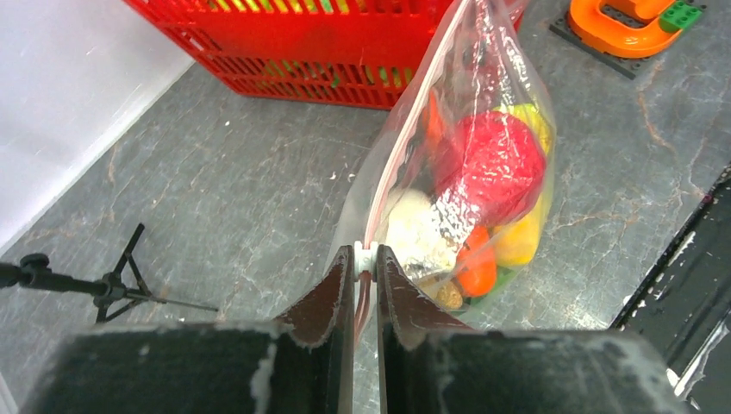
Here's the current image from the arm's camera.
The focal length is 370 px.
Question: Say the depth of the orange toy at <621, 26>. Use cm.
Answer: 44.6

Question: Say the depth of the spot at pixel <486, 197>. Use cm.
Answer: 21.9

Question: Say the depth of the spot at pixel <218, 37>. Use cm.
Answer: 41.6

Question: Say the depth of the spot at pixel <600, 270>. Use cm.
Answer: 38.8

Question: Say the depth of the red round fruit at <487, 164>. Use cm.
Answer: 21.9

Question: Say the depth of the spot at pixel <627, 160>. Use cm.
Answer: 41.9

